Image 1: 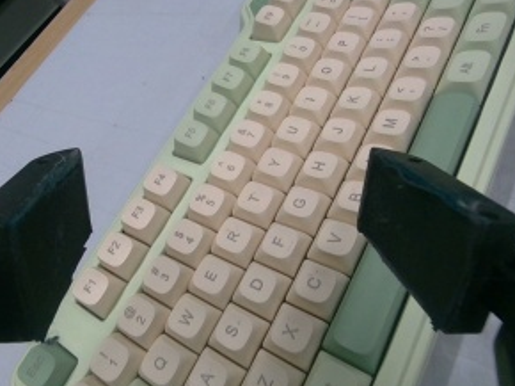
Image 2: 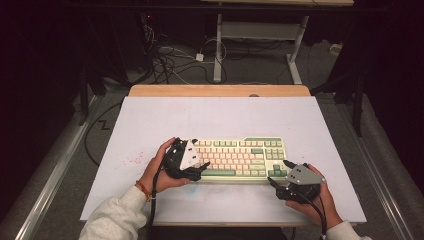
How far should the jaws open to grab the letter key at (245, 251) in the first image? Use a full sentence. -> The real-world width of the letter key at (245, 251) in the first image is close to 1.7cm.
